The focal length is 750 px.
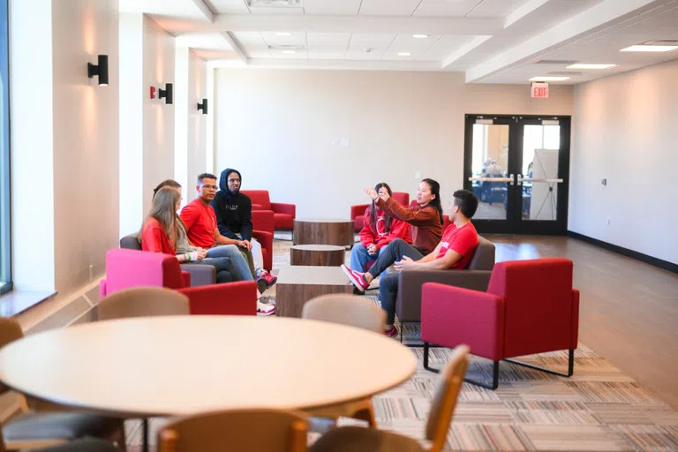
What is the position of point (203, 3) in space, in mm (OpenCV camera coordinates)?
(-1636, -2680, 9016)

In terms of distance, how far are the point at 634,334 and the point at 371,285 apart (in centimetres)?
313

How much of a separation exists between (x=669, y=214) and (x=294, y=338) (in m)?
9.51

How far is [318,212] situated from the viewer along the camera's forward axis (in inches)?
613

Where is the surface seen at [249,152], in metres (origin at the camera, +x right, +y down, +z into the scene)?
(-1.85, -1.52, 15.43)

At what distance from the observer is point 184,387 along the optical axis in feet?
8.20

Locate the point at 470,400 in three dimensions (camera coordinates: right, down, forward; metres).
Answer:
(0.86, 1.14, 4.87)

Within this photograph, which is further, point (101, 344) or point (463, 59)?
point (463, 59)

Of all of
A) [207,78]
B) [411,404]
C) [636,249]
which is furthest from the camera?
[207,78]

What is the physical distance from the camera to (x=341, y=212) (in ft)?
51.1

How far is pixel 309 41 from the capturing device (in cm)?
1272

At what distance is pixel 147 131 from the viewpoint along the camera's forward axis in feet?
29.6

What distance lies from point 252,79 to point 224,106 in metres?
0.79

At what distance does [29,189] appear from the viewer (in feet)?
19.3

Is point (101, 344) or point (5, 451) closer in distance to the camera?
point (5, 451)

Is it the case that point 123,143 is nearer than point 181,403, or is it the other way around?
point 181,403

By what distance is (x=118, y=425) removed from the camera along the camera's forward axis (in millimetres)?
3094

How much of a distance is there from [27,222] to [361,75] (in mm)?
10398

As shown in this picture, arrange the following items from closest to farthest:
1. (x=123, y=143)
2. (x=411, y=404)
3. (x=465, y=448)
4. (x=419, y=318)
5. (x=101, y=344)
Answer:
(x=101, y=344)
(x=465, y=448)
(x=411, y=404)
(x=419, y=318)
(x=123, y=143)

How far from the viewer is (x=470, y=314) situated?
514cm

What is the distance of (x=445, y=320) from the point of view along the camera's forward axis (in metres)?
5.32

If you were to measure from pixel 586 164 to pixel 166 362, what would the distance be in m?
13.4

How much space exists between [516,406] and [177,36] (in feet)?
26.6
